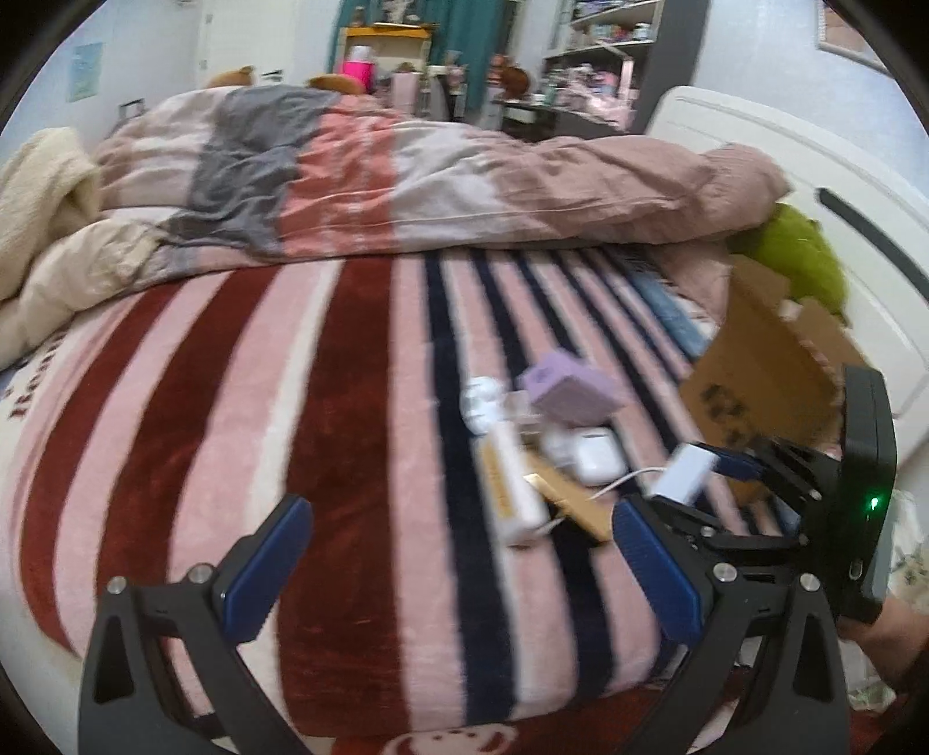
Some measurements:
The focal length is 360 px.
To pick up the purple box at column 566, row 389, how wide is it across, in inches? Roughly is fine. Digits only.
2
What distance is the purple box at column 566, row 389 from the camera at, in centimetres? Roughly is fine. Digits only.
24
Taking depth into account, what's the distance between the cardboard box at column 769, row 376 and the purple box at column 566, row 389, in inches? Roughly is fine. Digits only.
7
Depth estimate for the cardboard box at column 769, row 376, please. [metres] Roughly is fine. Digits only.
0.22
